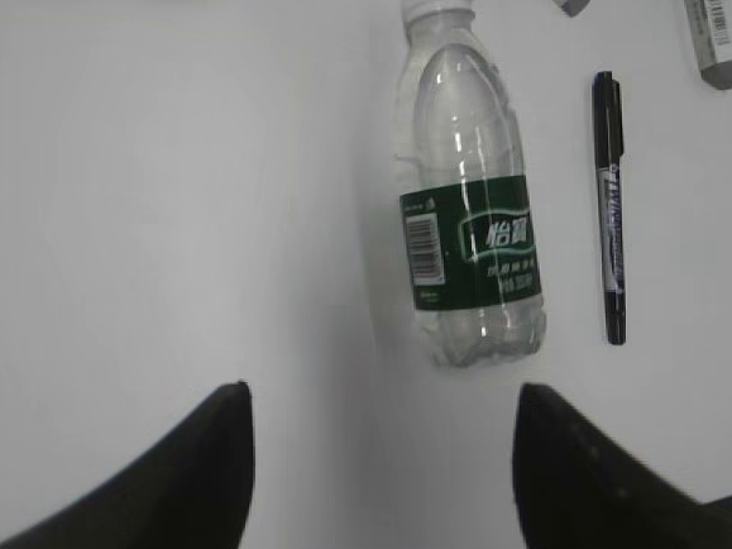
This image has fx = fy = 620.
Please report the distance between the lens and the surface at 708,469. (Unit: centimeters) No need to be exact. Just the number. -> 34
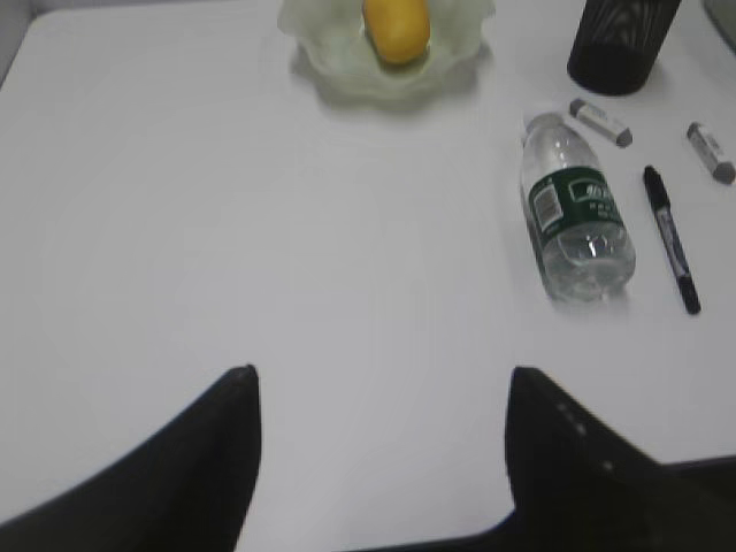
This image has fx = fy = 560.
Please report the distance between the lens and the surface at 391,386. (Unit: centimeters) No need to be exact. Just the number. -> 37
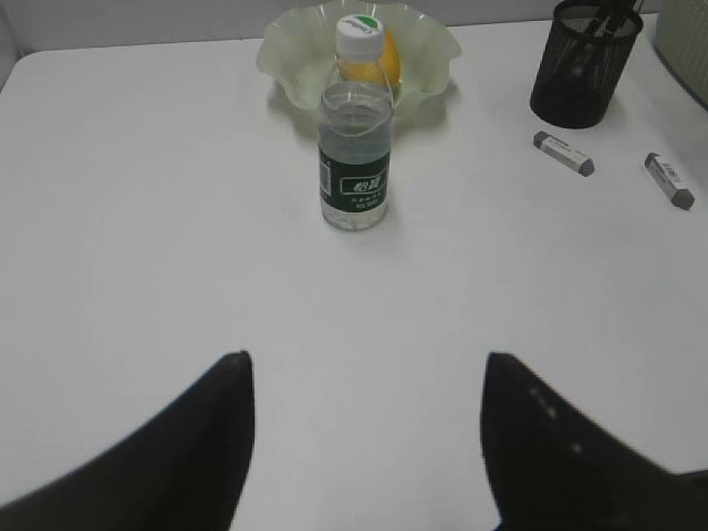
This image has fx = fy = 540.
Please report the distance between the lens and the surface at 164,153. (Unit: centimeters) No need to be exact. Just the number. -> 53
